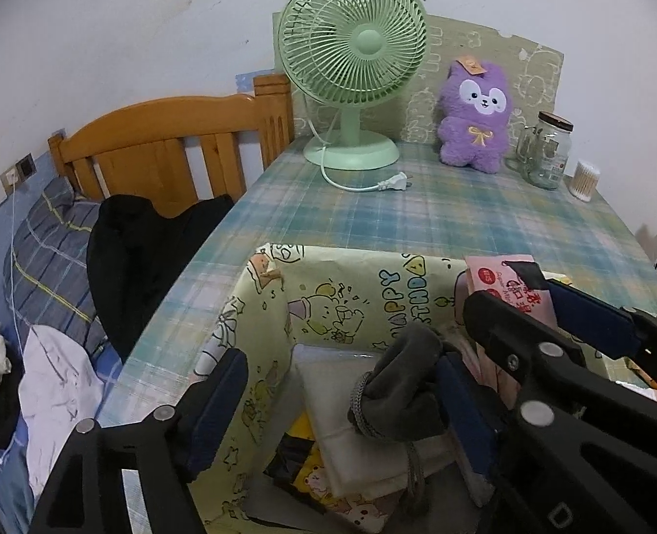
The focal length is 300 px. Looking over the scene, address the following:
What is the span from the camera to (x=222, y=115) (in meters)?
0.578

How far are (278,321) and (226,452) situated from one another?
87 millimetres

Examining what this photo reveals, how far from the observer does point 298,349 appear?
21.4 centimetres

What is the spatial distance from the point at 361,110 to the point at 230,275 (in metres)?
0.452

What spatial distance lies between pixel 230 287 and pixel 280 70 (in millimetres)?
479

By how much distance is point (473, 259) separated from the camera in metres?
0.120

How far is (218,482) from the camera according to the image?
104 mm

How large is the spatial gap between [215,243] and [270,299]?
19.8 centimetres

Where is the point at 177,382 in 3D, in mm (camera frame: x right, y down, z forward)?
(-120, 90, 203)

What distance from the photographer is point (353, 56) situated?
31.0 centimetres

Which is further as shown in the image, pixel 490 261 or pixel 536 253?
pixel 536 253

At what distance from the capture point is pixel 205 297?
0.886 ft

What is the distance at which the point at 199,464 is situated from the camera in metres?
0.062

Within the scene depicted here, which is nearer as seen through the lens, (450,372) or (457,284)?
(450,372)

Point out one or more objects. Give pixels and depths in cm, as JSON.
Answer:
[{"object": "rolled grey sock", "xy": [399, 387], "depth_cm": 11.7}]

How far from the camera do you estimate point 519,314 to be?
3.21 inches

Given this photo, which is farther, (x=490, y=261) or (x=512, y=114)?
(x=512, y=114)

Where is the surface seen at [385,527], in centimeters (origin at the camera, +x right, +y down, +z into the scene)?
(3.1, 15.0, 12.2)
